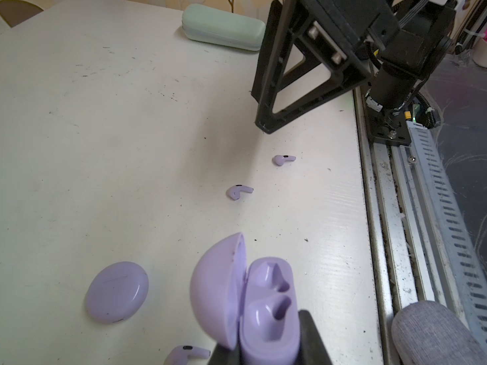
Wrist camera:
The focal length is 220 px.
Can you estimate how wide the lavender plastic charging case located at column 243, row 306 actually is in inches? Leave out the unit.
1.8
